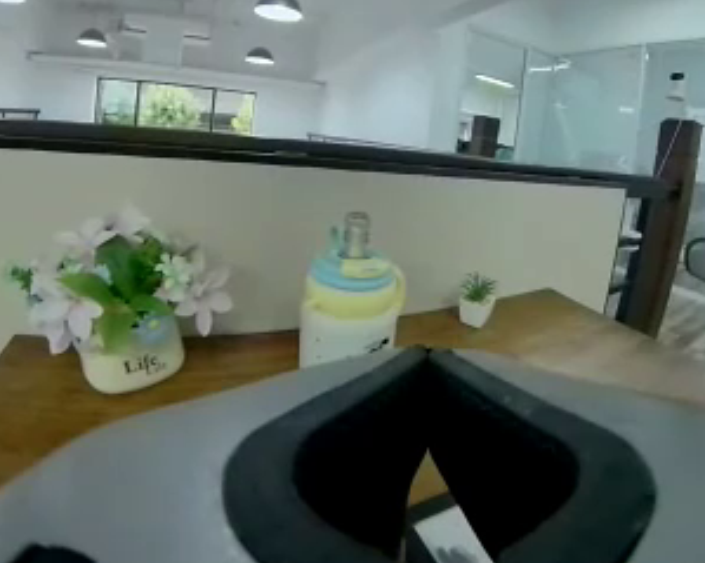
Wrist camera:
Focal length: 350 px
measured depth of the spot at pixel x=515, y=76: 3.14 m
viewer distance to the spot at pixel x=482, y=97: 3.15 m
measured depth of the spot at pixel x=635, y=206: 0.99 m
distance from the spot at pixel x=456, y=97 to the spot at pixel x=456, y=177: 2.89 m
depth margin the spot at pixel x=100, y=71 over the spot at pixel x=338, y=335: 3.72 m
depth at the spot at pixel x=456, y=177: 0.57 m
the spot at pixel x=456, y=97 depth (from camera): 2.90 m
